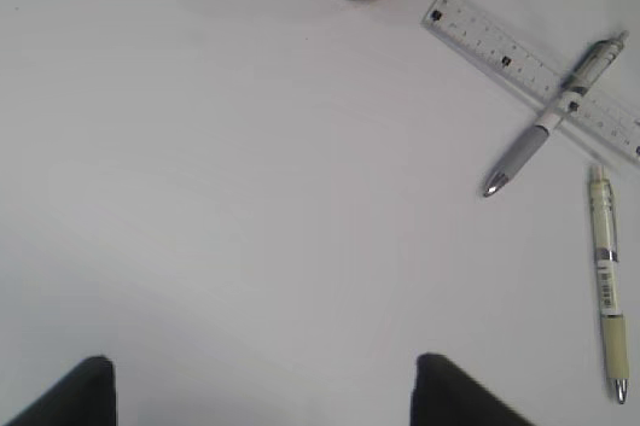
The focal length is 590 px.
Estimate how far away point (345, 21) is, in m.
0.33
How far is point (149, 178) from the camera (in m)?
0.30
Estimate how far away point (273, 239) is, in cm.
31.4
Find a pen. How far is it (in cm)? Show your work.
Pixel: (600, 192)
Edge pixels: (599, 166), (619, 402)
Span in the image = sqrt((619 - 599)^2 + (402 - 166)^2) = 237 px
True span ≈ 14.0 cm
Distance = focal length * true span / span in the image = 590 * 14.0 / 237 = 34.9 cm
